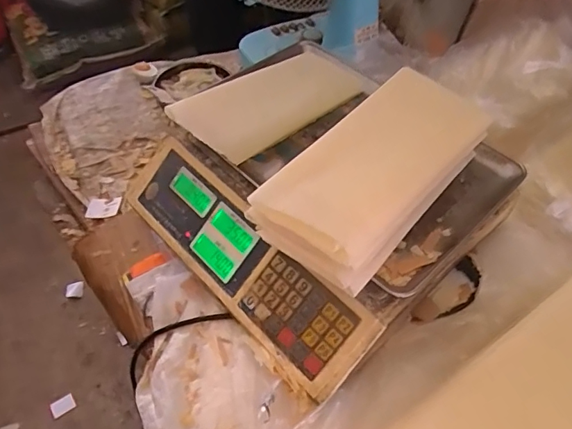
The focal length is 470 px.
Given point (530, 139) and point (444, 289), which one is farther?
point (530, 139)

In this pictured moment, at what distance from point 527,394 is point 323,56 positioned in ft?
1.466

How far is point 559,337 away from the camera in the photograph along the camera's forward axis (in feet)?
1.462

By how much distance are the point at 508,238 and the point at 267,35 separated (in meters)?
0.549

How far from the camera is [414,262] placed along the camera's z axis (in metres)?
0.422

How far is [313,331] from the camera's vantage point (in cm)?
43.6

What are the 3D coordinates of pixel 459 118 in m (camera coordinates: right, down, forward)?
(0.172, -0.095, 0.464)

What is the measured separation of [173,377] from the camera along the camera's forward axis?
1.489 ft

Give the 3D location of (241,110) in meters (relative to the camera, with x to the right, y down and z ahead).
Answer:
(-0.048, -0.112, 0.500)

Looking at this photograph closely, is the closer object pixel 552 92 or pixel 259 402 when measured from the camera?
pixel 259 402

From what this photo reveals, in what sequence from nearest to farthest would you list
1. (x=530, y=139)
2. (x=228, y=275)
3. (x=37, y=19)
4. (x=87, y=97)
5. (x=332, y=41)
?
(x=228, y=275), (x=530, y=139), (x=332, y=41), (x=87, y=97), (x=37, y=19)

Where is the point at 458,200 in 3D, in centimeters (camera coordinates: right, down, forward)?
(17.7, -1.5, 48.0)

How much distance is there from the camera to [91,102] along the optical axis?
76.9cm

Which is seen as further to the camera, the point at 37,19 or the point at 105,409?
the point at 37,19

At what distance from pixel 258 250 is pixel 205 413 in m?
0.160

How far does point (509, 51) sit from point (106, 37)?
129.7cm

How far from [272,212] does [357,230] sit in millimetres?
71

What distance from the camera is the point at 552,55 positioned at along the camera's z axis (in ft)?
2.194

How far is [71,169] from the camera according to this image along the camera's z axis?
2.242 feet

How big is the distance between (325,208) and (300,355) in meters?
0.149

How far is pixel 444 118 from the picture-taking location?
0.460 m

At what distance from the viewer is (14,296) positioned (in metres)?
1.042

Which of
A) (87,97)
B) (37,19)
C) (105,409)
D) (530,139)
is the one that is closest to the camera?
(530,139)
